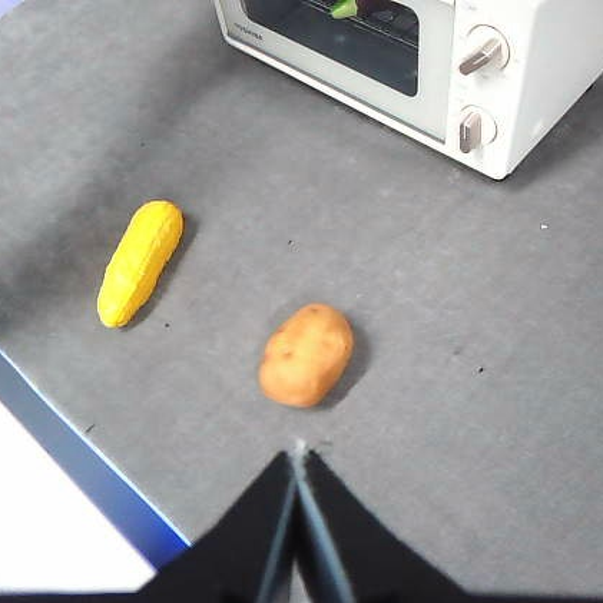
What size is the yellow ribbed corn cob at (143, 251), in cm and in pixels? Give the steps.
Physical span ≈ 12.8 cm
Opposite edges: (106, 324), (169, 202)
Apparent span = √((169 - 106)² + (324 - 202)²) = 137 px
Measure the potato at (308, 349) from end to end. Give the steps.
Physical span ≈ 8.7 cm
Opposite edges: (282, 402), (330, 306)
Apparent span = √((330 - 282)² + (402 - 306)²) = 107 px
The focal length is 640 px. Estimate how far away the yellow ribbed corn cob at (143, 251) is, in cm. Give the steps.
Distance = focal length × physical span / apparent span = 640 × 12.8 / 137 = 59.8 cm
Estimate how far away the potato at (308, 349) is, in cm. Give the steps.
Distance = focal length × physical span / apparent span = 640 × 8.7 / 107 = 52.0 cm
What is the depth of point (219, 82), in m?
0.723
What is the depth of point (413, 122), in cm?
60.0
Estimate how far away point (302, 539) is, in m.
0.112
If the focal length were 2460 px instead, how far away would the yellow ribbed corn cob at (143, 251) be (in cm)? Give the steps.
Distance = focal length × physical span / apparent span = 2460 × 12.8 / 137 = 229.8 cm
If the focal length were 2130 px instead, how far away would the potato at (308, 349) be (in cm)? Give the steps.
Distance = focal length × physical span / apparent span = 2130 × 8.7 / 107 = 173.2 cm
